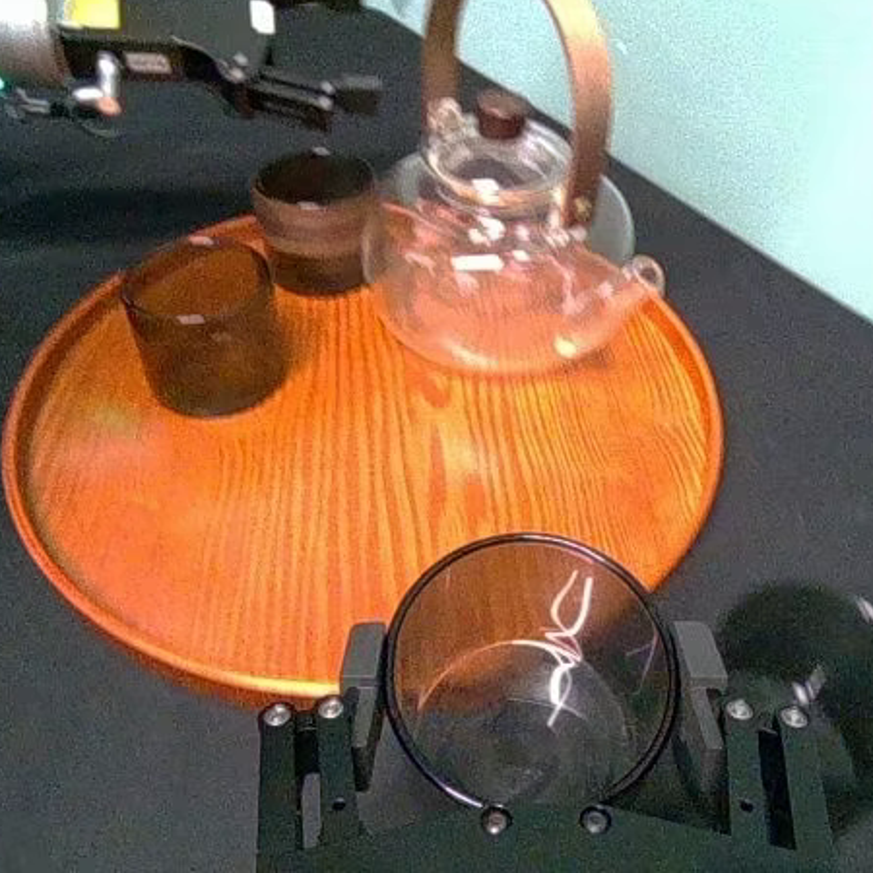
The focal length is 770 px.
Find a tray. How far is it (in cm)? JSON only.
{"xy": [224, 544], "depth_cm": 31.1}
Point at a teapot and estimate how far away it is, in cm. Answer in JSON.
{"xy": [505, 270], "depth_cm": 35.5}
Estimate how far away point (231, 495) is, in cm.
33.1
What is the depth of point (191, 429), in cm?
35.7
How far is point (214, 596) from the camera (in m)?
0.29
